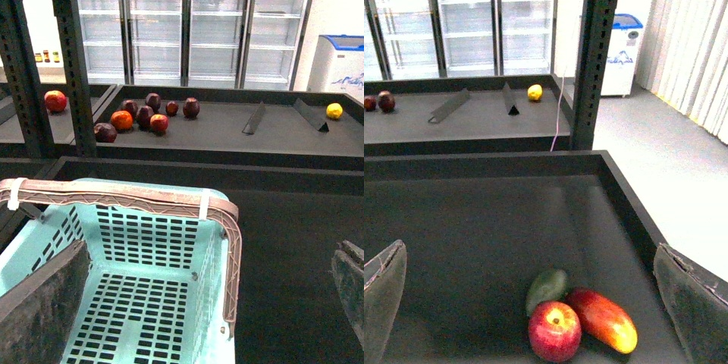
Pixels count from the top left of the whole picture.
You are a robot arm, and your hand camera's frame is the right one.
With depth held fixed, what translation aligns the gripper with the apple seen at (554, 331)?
right 0.062 m and down 0.327 m

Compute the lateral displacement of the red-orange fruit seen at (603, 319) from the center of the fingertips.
right 0.143 m

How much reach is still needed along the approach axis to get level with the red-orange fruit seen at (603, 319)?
about 0.221 m

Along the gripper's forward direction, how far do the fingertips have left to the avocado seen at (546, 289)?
about 0.277 m

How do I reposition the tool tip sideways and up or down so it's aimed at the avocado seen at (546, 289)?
right 0.062 m and down 0.338 m

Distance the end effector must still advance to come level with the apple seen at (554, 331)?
about 0.193 m

